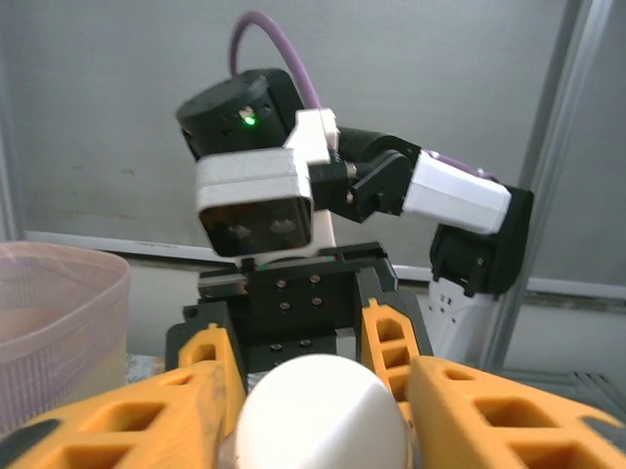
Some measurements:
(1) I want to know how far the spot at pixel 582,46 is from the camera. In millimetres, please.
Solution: 622
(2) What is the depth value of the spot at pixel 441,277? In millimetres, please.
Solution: 469
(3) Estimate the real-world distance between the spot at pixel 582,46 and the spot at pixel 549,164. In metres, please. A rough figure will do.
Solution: 0.19
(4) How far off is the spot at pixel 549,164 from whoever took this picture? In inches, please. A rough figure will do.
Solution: 27
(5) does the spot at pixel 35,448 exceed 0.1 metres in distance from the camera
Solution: no
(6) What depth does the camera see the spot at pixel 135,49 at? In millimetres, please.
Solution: 721
